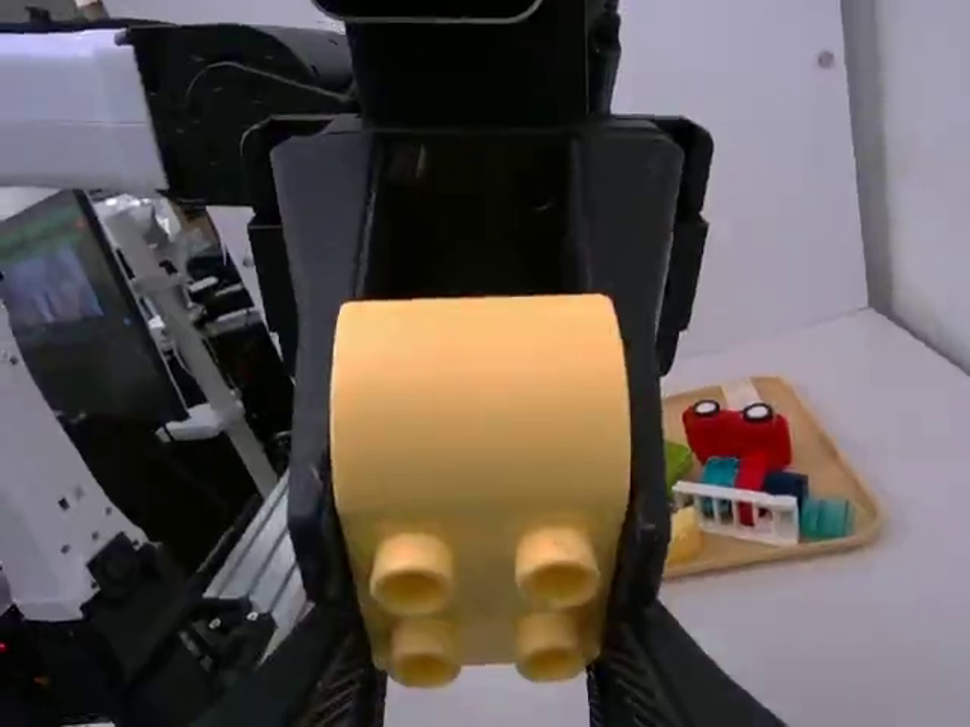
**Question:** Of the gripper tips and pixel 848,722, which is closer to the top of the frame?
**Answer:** The gripper tips

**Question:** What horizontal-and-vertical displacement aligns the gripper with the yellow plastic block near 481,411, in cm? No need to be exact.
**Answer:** Left by 0 cm, up by 4 cm

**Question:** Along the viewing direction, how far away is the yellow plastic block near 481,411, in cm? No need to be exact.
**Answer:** Approximately 6 cm

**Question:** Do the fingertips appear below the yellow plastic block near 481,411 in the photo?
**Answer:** Yes

